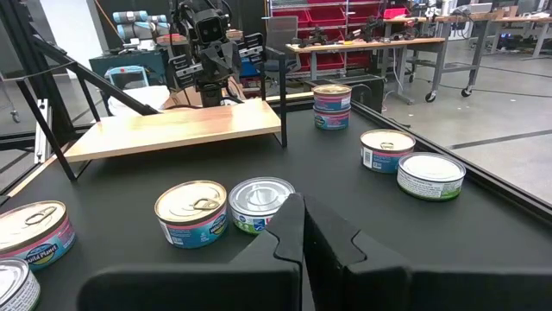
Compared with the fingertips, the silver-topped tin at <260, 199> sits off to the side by 3.2 cm left.
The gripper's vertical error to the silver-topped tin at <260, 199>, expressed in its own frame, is 11.6 cm down.
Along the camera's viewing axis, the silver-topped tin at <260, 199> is 35.0 cm out.
